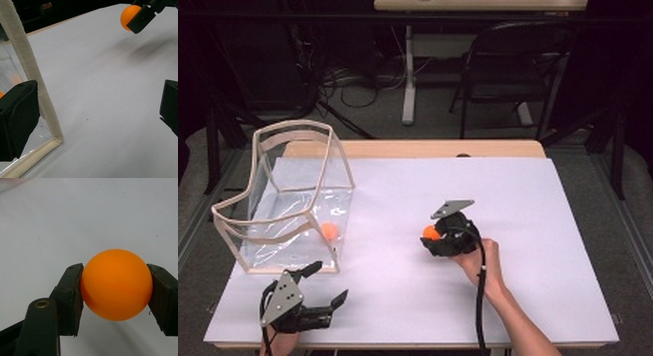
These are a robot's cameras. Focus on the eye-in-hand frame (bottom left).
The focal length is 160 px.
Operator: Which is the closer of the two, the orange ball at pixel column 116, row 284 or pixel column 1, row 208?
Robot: The orange ball at pixel column 116, row 284 is in front.
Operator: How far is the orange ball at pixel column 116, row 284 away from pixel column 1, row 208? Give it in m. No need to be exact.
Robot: Roughly 0.21 meters in a straight line.
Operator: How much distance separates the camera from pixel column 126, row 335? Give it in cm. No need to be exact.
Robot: Pixel column 126, row 335 sits about 14 centimeters away.
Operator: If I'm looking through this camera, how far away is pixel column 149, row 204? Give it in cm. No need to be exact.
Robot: 20 centimeters or so.
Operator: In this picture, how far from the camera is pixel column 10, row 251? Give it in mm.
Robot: Estimated at 182 millimeters.
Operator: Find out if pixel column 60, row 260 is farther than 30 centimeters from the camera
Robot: No
